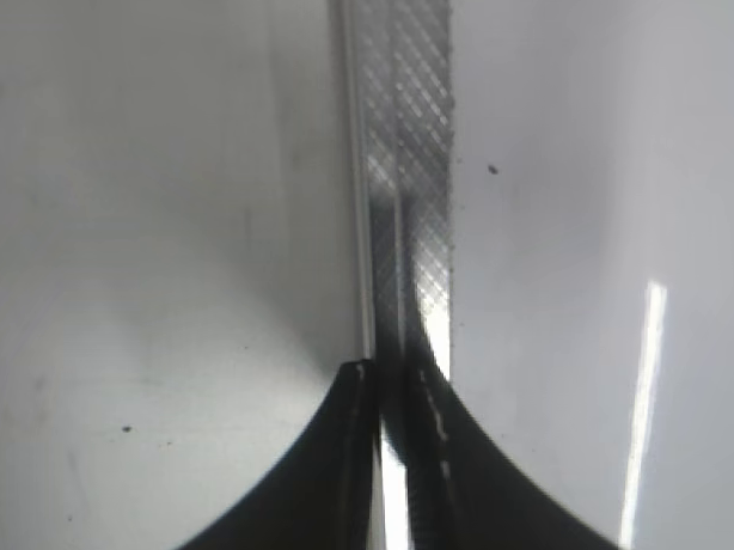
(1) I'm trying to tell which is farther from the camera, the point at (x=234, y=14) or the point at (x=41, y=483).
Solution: the point at (x=41, y=483)
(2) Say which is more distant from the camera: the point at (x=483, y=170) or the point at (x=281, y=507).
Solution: the point at (x=483, y=170)
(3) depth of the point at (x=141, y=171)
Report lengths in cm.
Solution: 9.9 cm
